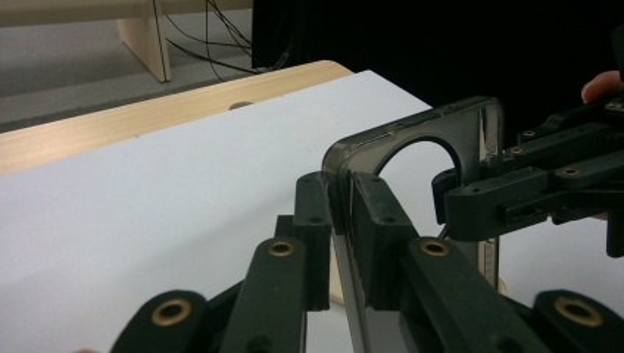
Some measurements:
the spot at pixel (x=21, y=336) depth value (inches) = 8
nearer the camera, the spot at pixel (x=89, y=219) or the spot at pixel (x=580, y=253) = spot at pixel (x=89, y=219)
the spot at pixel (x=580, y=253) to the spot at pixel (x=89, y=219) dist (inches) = 19
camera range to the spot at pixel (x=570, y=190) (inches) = 5
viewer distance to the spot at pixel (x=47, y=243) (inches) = 10
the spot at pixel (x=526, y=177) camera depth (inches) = 5
